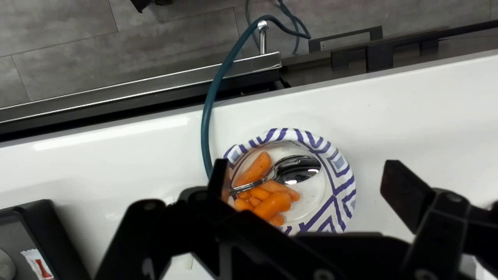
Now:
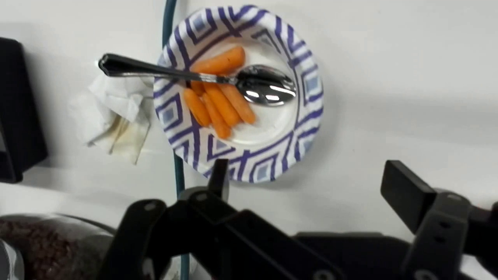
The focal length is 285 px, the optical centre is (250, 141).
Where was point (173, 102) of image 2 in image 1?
hidden
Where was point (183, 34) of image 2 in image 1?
hidden
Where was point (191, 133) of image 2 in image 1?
hidden
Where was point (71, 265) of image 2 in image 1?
out of view
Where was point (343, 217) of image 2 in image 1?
hidden
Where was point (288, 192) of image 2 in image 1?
hidden
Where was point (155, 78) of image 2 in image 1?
hidden
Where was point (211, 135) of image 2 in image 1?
hidden
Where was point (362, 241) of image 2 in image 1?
on the gripper
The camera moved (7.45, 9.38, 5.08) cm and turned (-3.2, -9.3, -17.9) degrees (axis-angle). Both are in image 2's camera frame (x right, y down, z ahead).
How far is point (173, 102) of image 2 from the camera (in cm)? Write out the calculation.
In image 1: hidden, so can't triangulate
Depth by eye: about 25.7 cm
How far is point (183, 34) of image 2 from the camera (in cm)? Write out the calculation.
In image 1: hidden, so can't triangulate
Depth by eye: about 23.6 cm
